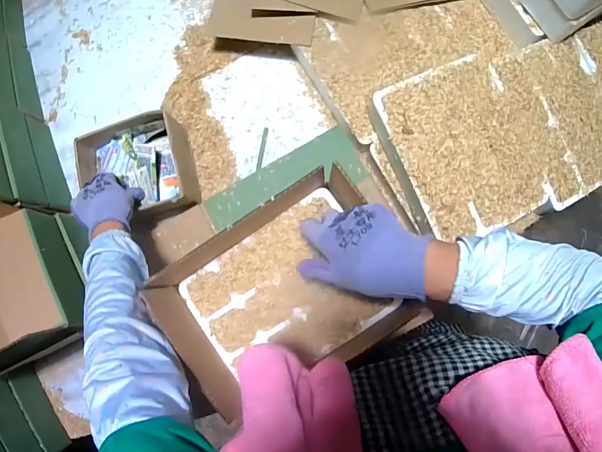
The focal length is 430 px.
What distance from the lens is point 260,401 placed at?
11.65 inches

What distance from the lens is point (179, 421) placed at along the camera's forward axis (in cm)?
33.0

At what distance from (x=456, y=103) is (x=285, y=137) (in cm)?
29.1

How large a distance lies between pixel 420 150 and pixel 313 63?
22.5cm

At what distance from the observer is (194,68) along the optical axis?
71.6cm

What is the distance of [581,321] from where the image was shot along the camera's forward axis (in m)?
0.30

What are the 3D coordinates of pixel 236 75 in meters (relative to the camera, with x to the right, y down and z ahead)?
(-0.116, -0.265, 0.718)

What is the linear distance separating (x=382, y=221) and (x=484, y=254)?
101mm

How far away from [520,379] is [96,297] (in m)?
0.41

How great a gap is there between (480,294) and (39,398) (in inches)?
30.88

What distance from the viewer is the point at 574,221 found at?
1482mm

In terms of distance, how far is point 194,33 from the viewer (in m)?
0.72

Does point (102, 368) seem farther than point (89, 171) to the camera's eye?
No

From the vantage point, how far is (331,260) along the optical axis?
16.04 inches

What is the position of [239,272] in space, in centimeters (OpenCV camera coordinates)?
(-7.9, 6.1, 55.1)

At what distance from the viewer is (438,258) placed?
0.36 meters

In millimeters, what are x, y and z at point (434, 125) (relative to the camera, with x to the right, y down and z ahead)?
(183, -132, 545)

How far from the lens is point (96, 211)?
1.682ft

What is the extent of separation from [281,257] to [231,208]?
14.1cm
